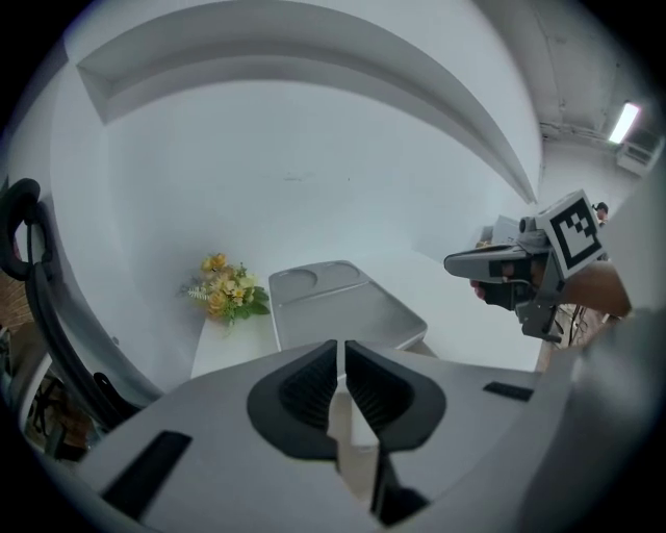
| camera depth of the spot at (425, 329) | 0.19 meters |
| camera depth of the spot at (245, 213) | 0.38 meters |
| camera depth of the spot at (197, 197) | 0.31 meters |
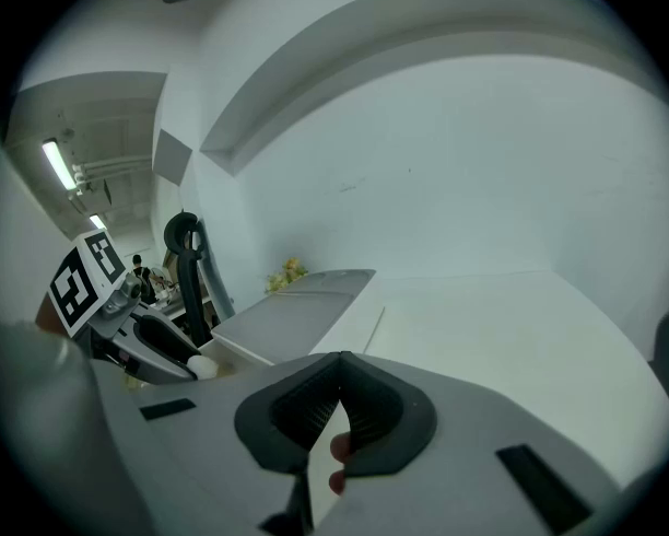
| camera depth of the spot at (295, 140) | 0.47 meters |
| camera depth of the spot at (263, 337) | 0.18 meters |
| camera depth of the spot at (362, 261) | 0.50 meters |
